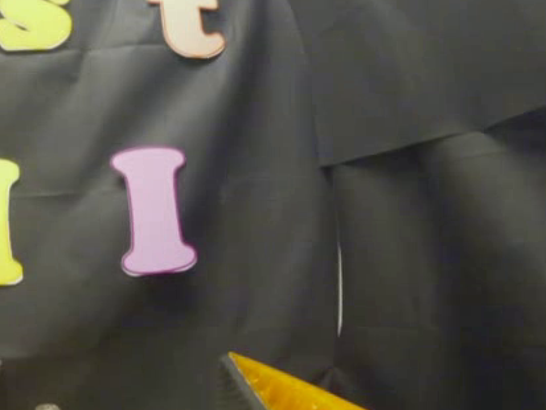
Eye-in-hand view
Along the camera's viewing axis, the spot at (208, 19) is 1.007 m out.
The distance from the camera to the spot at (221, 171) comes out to 0.941 m.
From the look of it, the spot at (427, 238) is 0.805 m from the camera.
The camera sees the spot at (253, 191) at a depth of 0.963 m.
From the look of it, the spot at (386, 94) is 0.885 m from the camera.
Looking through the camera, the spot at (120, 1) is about 0.908 m away.
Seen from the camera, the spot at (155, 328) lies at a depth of 0.818 m.
